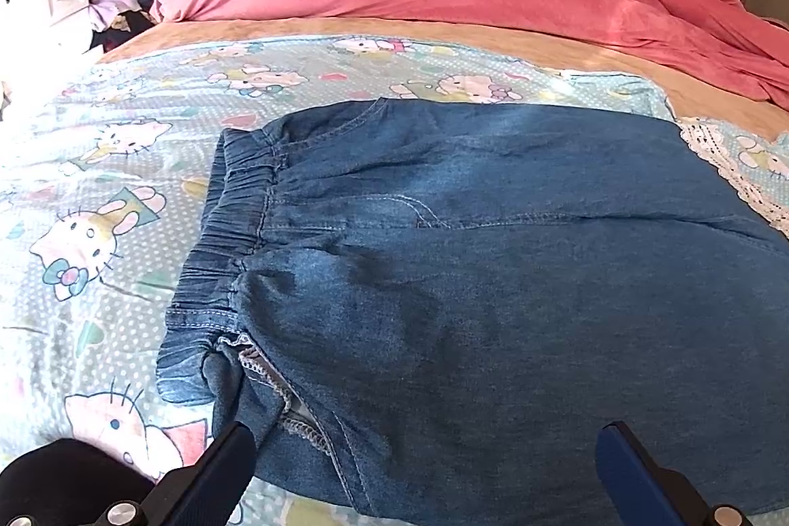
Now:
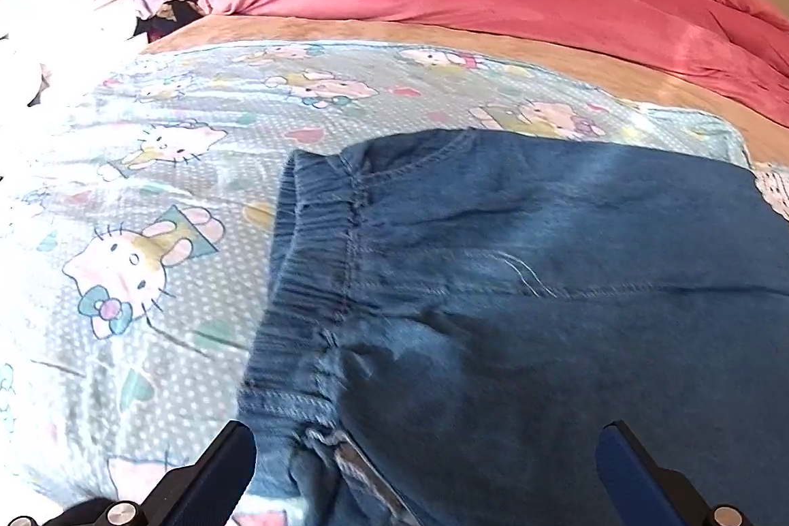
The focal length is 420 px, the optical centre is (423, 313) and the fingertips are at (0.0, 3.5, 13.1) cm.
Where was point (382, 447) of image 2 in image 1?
[275, 344]
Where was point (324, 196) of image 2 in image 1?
[248, 164]
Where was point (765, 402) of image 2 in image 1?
[674, 314]
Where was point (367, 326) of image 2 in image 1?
[273, 255]
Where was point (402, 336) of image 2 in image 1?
[302, 261]
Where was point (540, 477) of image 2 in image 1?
[423, 372]
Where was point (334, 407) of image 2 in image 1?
[240, 317]
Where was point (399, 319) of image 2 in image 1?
[301, 249]
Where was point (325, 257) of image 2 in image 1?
[245, 209]
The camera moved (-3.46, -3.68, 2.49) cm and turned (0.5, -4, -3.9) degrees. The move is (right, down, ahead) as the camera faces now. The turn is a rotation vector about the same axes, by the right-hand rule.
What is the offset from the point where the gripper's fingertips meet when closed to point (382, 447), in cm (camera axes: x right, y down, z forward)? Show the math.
Match in image 1: (275, 344)
Lens distortion: small
Without the rotation = (275, 344) rotated by (-0.5, 4, 3.9) degrees = (305, 338)
Shift in y = 338 − 447 = -109 px
Pixels from centre = 338 − 313 = 25 px
Depth = (focal length × move down − pixels from centre × move ahead) / shift = (420 × (-3.68) − 25 × 2.49) / (-109) = (-1545.6 − 62.25) / (-109) = -1607.85 / (-109) = 14.8 cm
Right of the camera ≈ -1.5 cm
Down from the camera ≈ 4.9 cm
Offset = (right, down, depth) − fingertips = (-1.5, 4.9, 14.8) − (0.0, 3.5, 13.1) = (-1.5, 1.4, 1.7) cm
Between the fingers? no
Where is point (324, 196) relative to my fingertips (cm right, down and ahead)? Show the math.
Match in image 1: (248, 164)
Lens distortion: too large to triangulate
Depth ≈ 24.0 cm
Right of the camera ≈ -5.9 cm
Down from the camera ≈ -7.0 cm
Offset = (right, down, depth) − fingertips = (-5.9, -7.0, 24.0) − (0.0, 3.5, 13.1) = (-5.9, -10.5, 10.9) cm
Between the fingers? no
